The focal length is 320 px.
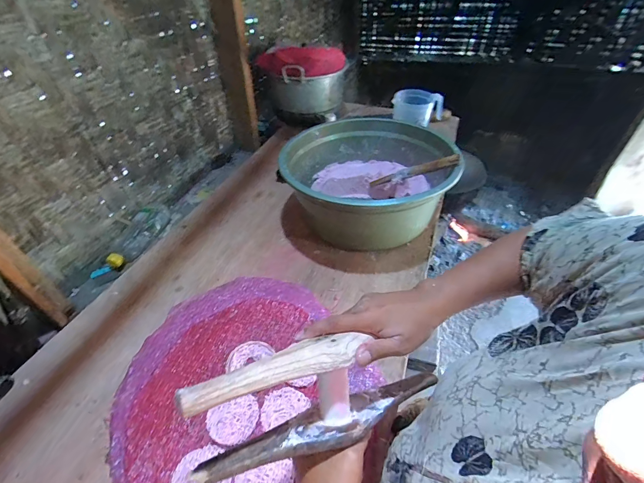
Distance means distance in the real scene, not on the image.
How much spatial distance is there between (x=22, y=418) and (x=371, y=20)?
2.286 m

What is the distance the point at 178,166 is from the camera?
1.040 metres

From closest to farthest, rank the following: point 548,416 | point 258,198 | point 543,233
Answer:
point 548,416, point 543,233, point 258,198

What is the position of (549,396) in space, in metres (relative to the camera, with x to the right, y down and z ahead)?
(0.172, 0.117, 0.240)

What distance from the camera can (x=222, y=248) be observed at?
777 mm

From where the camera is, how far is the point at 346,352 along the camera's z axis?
12.19 inches

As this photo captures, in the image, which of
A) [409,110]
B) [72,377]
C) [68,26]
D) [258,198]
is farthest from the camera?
[409,110]

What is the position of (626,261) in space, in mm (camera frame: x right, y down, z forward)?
(220, 15, 230)

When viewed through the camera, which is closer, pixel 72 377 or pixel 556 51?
pixel 72 377

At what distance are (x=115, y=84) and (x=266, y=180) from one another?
435 millimetres

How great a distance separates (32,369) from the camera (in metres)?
0.568

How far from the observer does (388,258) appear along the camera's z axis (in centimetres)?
73.2

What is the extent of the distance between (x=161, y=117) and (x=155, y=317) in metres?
0.616

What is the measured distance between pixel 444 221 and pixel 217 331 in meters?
1.768

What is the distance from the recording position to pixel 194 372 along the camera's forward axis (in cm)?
54.7

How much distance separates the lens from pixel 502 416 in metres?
0.263

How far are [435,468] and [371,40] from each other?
7.408 feet

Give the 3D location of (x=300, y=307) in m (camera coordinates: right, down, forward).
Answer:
(-0.042, 0.132, 0.632)

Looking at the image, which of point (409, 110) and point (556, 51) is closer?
point (409, 110)

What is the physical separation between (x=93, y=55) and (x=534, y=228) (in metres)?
0.939

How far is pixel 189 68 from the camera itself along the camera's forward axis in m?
0.982

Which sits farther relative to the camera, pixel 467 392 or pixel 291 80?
pixel 291 80

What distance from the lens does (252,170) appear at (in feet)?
3.296
